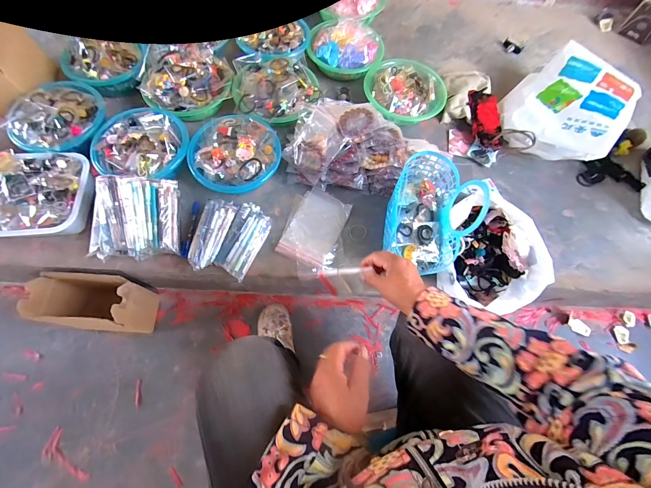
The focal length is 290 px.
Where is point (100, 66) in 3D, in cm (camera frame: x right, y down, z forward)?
(-61.7, -48.6, 79.9)

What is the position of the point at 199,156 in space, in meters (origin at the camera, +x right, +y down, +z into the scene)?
(-0.307, -0.215, 0.711)

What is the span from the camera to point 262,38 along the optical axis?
2.870 ft

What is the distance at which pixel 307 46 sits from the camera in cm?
90.2

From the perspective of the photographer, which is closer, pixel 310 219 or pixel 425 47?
pixel 310 219

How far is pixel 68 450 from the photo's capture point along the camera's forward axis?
699mm

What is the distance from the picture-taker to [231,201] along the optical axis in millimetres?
752

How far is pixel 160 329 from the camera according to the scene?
0.809 meters

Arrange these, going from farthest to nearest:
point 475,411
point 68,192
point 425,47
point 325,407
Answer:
point 425,47 → point 68,192 → point 475,411 → point 325,407

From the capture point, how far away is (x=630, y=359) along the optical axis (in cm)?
91.3

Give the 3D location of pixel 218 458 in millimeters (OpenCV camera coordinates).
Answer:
(-116, 233, 316)

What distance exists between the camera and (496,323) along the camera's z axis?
1.214 ft

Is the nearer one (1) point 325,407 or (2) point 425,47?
(1) point 325,407

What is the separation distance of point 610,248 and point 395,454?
34.40 inches

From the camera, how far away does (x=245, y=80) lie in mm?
814

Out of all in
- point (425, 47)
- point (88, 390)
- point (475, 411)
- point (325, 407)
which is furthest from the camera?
point (425, 47)

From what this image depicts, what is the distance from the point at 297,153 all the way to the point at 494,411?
648 millimetres

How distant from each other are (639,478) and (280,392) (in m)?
0.307

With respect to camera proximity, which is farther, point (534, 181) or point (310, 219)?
point (534, 181)

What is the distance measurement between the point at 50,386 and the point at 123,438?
0.773ft

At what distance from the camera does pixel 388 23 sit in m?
1.119

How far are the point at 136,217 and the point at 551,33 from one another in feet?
5.331

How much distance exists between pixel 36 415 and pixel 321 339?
725mm
